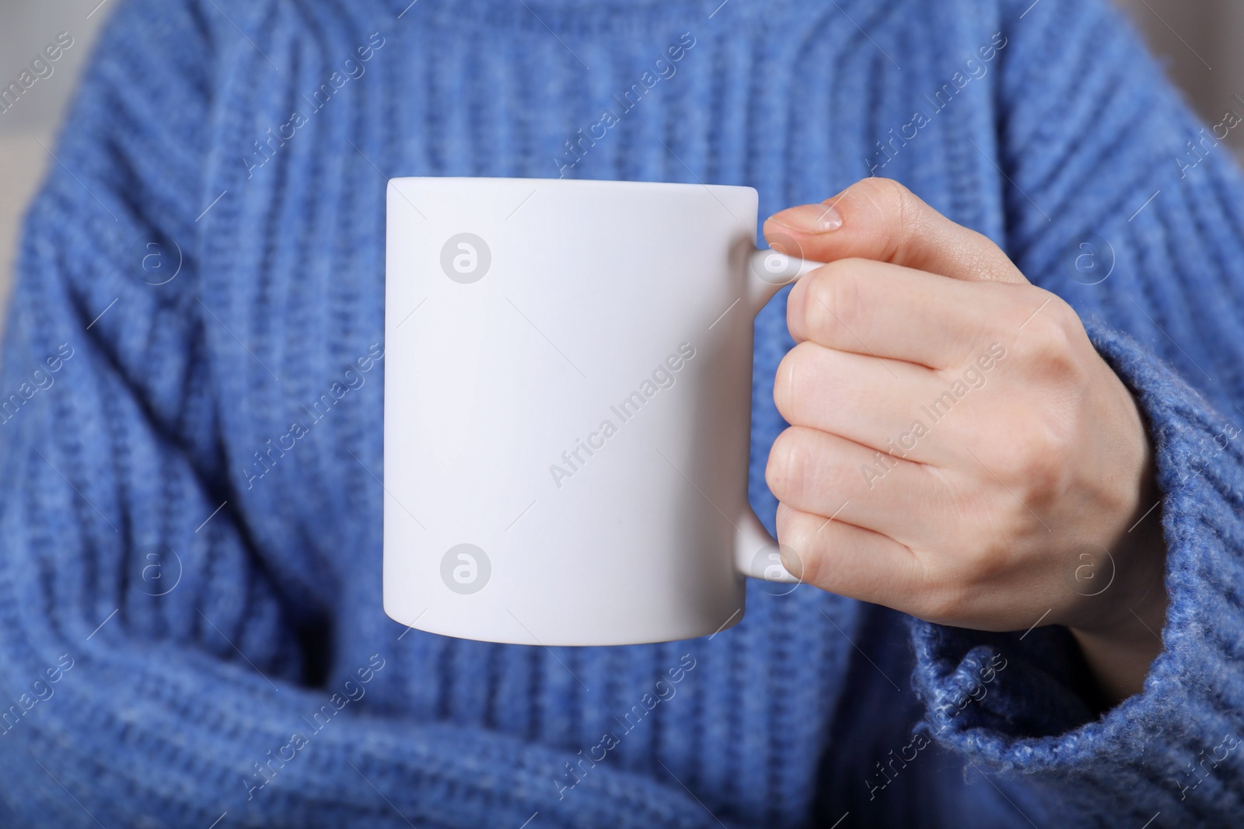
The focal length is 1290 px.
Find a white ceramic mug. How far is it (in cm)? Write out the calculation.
Location: (571, 409)
Endpoints: (567, 644), (575, 182)
Span in pixels = √((575 - 567)² + (644 - 182)²) = 462 px
True span ≈ 9.7 cm
Distance from the camera = focal length × true span / span in pixels = 1290 × 9.7 / 462 = 27.1 cm
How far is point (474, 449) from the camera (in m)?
0.268
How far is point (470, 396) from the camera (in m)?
0.267
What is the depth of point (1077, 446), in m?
0.269
